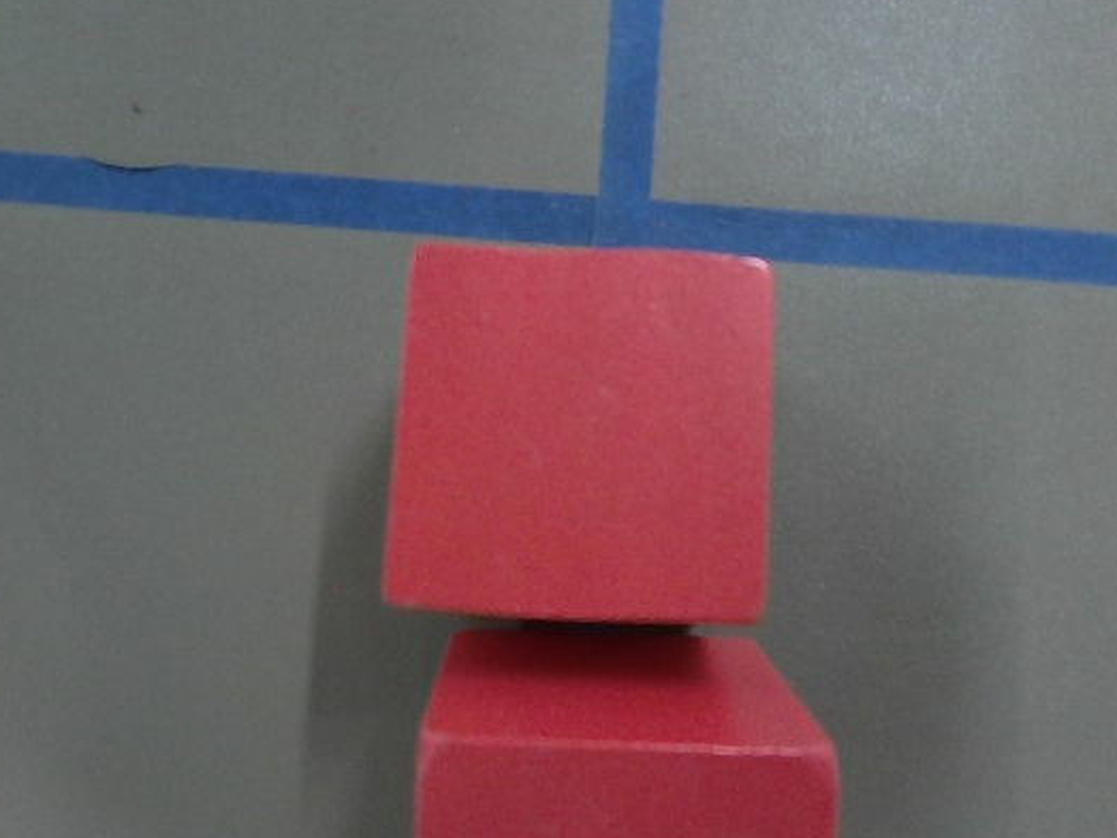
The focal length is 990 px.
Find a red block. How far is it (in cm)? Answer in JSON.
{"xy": [624, 789], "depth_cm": 11.3}
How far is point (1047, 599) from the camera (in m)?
0.176
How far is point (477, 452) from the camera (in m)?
0.131
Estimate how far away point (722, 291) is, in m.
0.132
